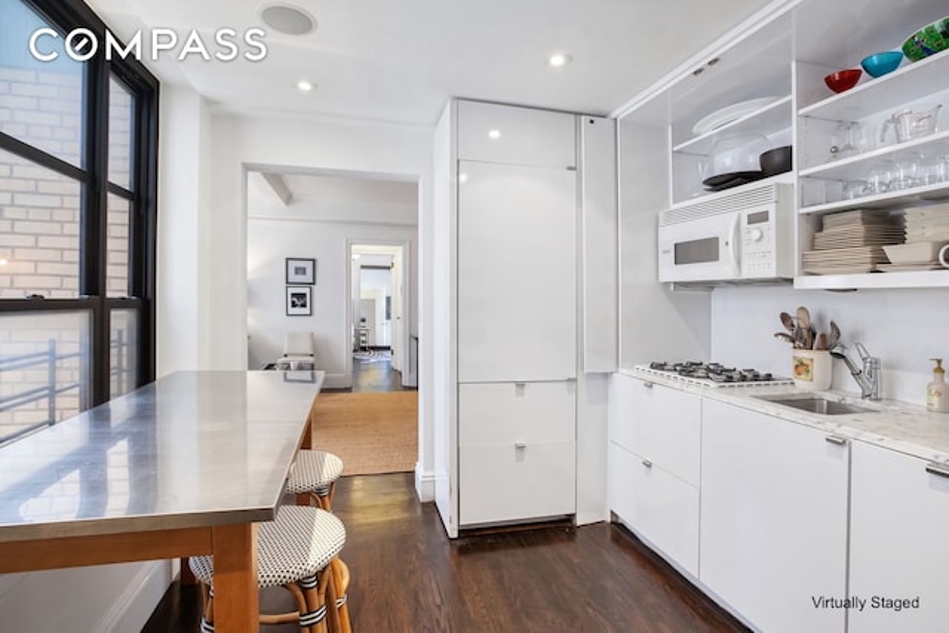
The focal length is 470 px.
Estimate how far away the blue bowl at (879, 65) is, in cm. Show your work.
Opposite edges: (863, 70), (903, 54)
True size ~ 15.2 cm
Size in pixels = sqrt((903 - 863)**2 + (70 - 54)**2) = 43 px
Distance from the camera = focal length * true size / size in pixels = 470 * 15.2 / 43 = 166.1 cm
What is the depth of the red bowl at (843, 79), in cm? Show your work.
Opposite edges: (824, 83), (863, 72)
True size ~ 15.4 cm
Size in pixels = sqrt((863 - 824)**2 + (83 - 72)**2) = 41 px
Distance from the camera = focal length * true size / size in pixels = 470 * 15.4 / 41 = 176.5 cm
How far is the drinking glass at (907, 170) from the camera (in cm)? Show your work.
Opposite edges: (889, 171), (922, 171)
True size ~ 11.4 cm
Size in pixels = 922 - 889 = 33 px
Distance from the camera = focal length * true size / size in pixels = 470 * 11.4 / 33 = 162.4 cm
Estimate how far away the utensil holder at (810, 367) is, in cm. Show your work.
Opposite edges: (791, 370), (832, 370)
True size ~ 17.7 cm
Size in pixels = 832 - 791 = 41 px
Distance from the camera = focal length * true size / size in pixels = 470 * 17.7 / 41 = 202.9 cm
